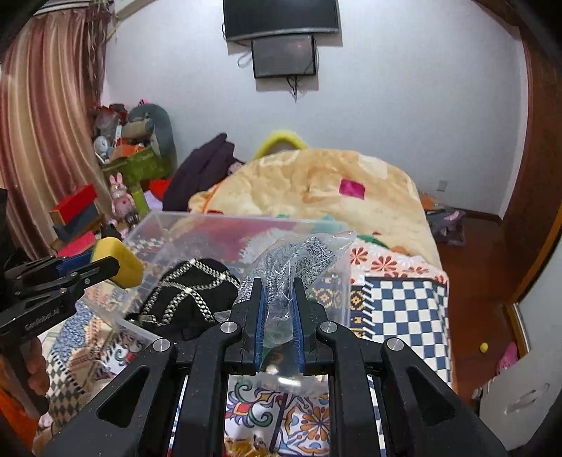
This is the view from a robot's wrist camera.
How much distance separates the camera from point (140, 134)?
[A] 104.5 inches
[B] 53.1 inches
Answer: B
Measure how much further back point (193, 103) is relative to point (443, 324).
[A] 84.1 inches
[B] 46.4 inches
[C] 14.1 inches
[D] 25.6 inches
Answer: B
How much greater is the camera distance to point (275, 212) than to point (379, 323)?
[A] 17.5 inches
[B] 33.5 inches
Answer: A
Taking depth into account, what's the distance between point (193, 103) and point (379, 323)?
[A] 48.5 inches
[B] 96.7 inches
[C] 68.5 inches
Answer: C
